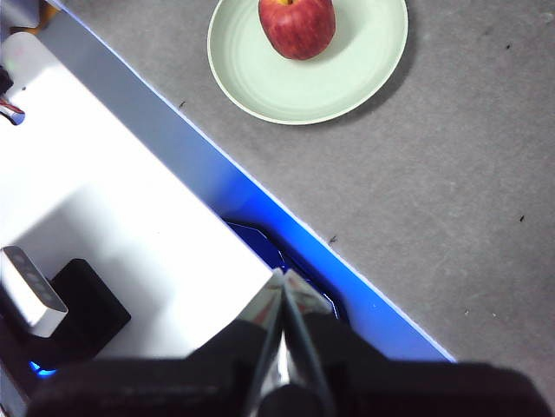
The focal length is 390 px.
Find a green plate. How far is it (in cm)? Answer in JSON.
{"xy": [286, 91], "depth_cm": 40.3}
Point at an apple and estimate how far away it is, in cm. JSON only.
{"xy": [299, 26], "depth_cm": 35.3}
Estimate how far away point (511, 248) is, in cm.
33.7
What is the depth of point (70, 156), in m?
0.433
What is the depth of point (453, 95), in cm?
37.5
